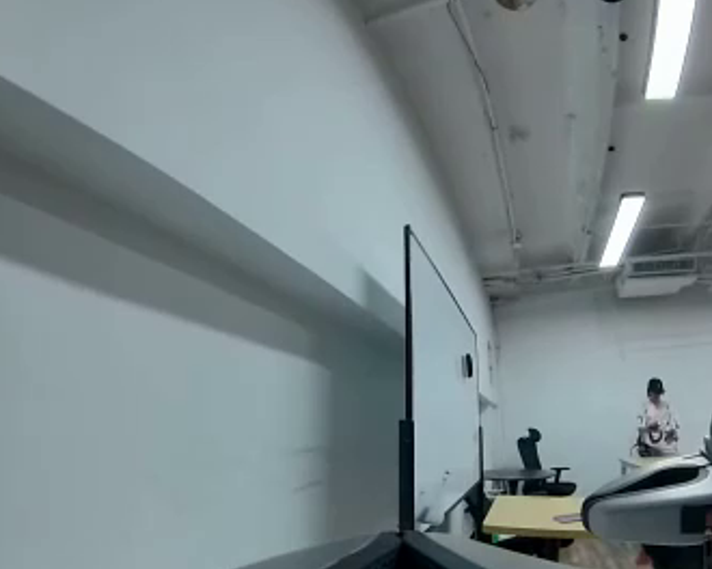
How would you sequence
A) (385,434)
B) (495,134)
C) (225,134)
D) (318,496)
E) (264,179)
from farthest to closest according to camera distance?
(495,134) → (385,434) → (318,496) → (264,179) → (225,134)

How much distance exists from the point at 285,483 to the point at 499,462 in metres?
4.169

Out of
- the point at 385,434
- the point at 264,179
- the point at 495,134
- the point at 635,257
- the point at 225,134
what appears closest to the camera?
the point at 225,134

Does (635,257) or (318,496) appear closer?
(318,496)

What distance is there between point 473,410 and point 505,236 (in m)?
2.571

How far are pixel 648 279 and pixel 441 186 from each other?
10.722ft

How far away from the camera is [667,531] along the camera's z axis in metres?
0.093

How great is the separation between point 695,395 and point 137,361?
5.561 meters

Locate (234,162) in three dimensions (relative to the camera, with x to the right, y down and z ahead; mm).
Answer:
(-234, -240, 629)

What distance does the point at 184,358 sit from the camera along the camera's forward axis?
2.013 feet

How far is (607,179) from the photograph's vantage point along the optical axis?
275.8cm

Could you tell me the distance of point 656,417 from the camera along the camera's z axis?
8.359 ft

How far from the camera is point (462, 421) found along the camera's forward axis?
1.247 metres

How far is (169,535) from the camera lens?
45.3cm

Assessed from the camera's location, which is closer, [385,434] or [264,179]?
[264,179]

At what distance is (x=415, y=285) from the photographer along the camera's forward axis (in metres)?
0.975

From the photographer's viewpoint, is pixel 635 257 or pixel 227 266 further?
pixel 635 257

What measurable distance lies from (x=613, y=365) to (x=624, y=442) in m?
1.100

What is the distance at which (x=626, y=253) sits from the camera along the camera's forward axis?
3.453m

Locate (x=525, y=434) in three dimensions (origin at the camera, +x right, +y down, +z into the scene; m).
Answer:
(2.346, 2.005, 3.775)

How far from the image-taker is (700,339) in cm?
308.5

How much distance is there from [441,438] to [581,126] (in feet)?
9.165

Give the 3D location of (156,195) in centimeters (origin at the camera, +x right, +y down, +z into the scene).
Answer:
(-33.5, -16.2, 52.8)
